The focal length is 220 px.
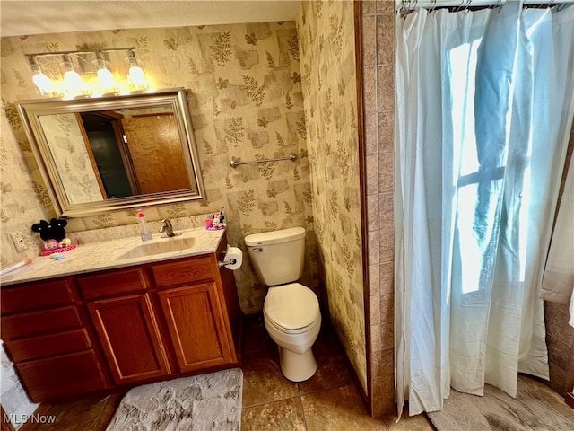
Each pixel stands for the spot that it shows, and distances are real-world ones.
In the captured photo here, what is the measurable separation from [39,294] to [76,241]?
0.57 metres

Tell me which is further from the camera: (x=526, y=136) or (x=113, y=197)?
(x=113, y=197)

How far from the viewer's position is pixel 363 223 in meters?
0.91

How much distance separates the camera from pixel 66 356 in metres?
1.29

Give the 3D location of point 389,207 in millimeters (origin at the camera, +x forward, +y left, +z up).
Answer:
(900, -419, 31)

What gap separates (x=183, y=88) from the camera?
1.54m

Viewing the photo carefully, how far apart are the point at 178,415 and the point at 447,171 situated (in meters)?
1.87

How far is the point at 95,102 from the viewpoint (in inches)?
59.2

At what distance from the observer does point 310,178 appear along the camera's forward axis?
5.82 feet

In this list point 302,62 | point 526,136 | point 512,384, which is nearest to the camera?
point 526,136

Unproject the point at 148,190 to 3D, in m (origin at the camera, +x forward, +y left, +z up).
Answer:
(1.65, 1.04, 0.18)

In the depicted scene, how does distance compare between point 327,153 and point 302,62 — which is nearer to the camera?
point 327,153

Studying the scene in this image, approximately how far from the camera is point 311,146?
5.25 ft

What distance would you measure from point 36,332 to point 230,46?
2111 mm

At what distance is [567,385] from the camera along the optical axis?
1123mm

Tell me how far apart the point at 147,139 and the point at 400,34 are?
5.32 feet

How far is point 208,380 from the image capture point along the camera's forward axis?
1.45m

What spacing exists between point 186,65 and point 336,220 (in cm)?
148

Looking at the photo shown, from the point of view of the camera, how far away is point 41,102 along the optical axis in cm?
146

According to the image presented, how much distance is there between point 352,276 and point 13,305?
1802mm

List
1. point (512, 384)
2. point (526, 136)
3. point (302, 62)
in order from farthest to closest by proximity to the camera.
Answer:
1. point (302, 62)
2. point (512, 384)
3. point (526, 136)

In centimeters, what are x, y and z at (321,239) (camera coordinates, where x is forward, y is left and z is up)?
(169, -26, -18)

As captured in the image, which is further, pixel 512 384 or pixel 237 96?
pixel 237 96
